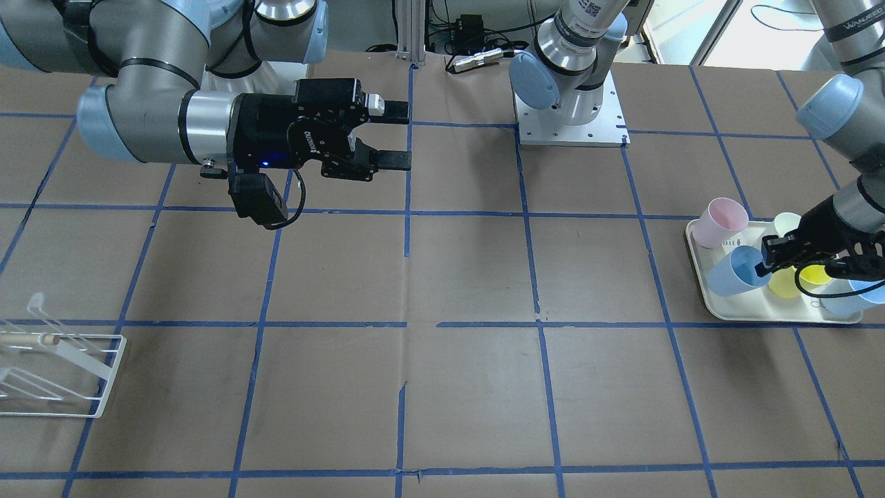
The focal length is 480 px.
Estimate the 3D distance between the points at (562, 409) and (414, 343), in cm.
26.9
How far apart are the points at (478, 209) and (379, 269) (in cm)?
23.9
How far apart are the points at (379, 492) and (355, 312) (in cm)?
29.5
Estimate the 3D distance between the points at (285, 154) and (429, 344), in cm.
45.7
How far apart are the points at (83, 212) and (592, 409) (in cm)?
101.7
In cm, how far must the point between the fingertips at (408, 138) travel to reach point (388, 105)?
5.9
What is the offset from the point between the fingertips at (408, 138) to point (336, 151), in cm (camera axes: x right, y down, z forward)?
-7.8, 1.2, 0.5
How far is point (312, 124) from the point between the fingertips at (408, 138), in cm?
9.9
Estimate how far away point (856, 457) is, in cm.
77.5
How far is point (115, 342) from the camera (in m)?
0.808
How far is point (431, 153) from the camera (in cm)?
104.9
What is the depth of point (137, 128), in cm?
46.6
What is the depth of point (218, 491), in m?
0.709
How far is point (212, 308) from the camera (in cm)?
85.1
